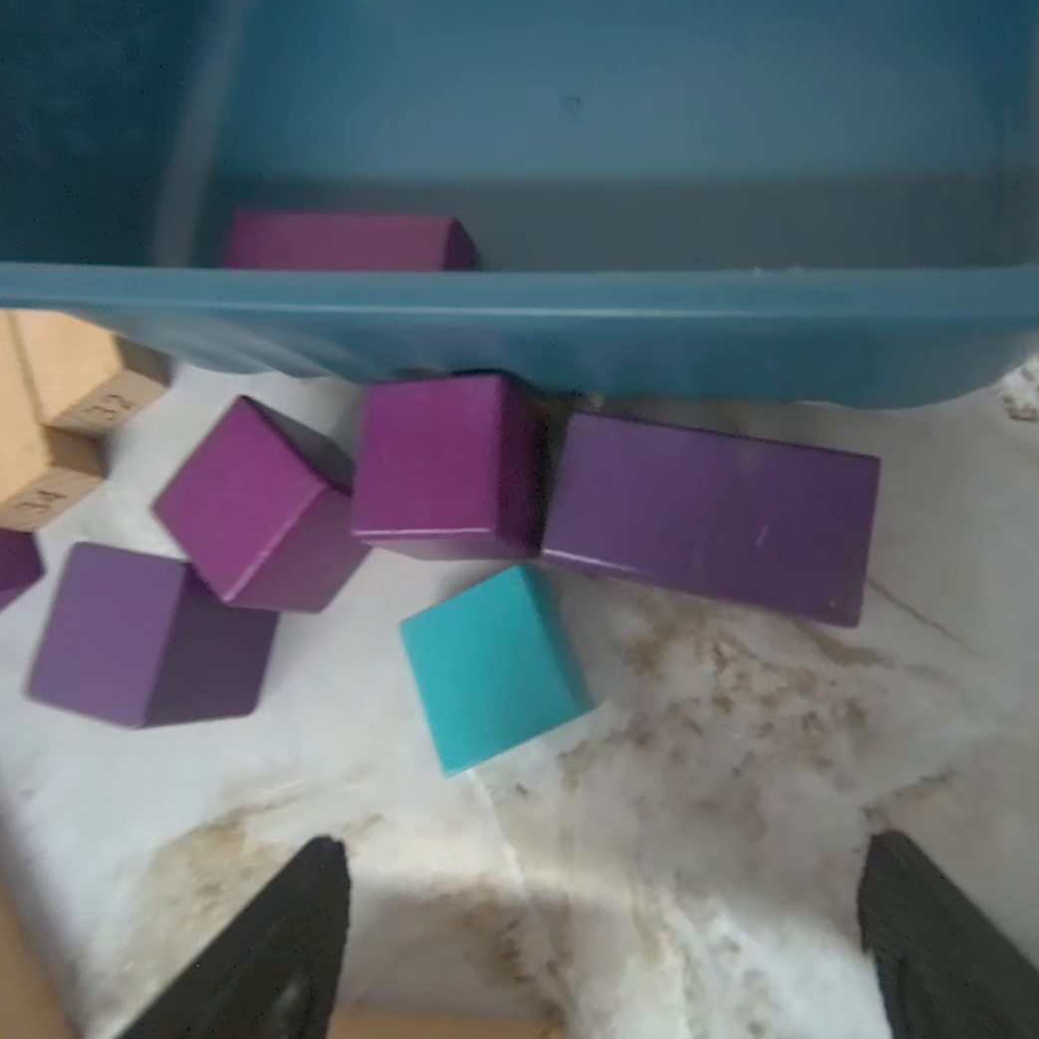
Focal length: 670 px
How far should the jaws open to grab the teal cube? ~31 millimeters
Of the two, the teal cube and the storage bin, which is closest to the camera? The storage bin
